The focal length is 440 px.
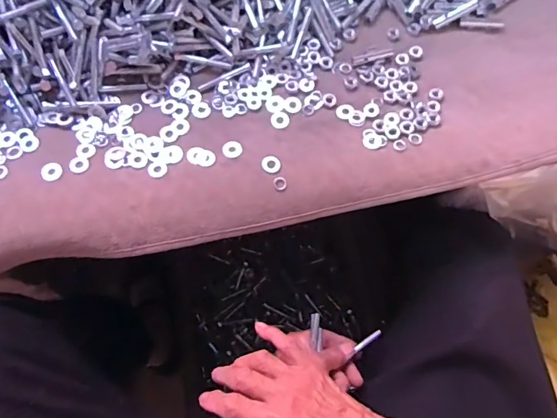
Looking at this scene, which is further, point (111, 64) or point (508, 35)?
point (508, 35)

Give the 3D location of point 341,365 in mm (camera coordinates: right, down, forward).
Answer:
(62, 157, 445)

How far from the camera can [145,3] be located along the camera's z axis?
0.412m

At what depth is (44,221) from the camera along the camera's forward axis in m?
0.389

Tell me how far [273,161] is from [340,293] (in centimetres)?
39.4

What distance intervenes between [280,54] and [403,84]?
0.126 metres

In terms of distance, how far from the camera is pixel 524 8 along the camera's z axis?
18.57 inches

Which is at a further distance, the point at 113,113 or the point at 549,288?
the point at 549,288

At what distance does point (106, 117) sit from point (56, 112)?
4.7 centimetres

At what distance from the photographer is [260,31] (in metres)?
0.437

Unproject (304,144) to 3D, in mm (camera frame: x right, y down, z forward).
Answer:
(25, -61, 422)

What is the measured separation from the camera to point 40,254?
39.1 centimetres

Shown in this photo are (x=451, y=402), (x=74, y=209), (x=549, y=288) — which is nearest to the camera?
(x=74, y=209)

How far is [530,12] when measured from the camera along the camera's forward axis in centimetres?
47.1

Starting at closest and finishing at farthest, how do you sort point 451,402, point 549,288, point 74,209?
point 74,209 → point 451,402 → point 549,288

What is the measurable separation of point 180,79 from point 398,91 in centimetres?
21.6

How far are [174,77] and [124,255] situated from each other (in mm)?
182

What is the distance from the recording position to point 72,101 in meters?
0.410

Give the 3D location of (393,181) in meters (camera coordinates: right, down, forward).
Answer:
(0.107, -0.025, 0.416)

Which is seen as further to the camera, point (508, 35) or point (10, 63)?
point (508, 35)

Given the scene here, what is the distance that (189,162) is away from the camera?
408mm

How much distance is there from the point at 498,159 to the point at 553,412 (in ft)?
0.794

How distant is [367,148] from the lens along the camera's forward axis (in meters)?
0.423
